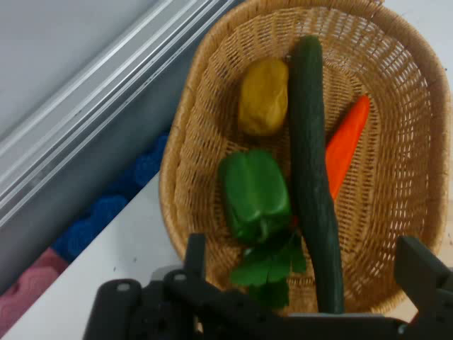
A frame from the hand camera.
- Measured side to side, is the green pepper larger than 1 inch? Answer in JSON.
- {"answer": true}
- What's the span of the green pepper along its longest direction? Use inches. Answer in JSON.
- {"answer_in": 3.4}
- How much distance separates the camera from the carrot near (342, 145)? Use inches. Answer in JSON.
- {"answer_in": 17.8}
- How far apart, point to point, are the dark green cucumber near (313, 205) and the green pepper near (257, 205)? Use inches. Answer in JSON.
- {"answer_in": 2.0}
